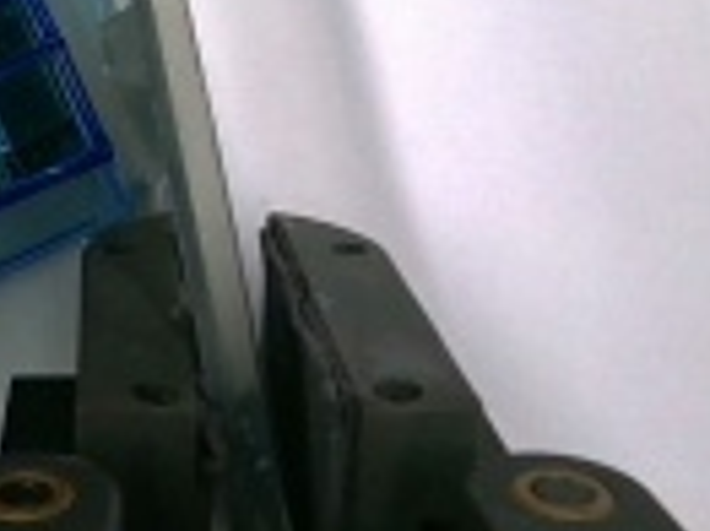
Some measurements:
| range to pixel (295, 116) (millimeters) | 116 |
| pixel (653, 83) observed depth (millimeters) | 119 |
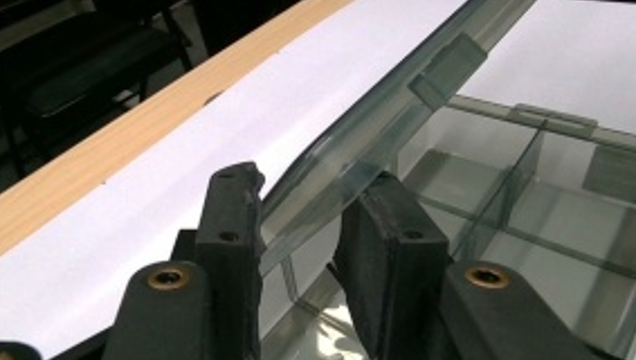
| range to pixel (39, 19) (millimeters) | 1385 |
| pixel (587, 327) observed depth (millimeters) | 218 |
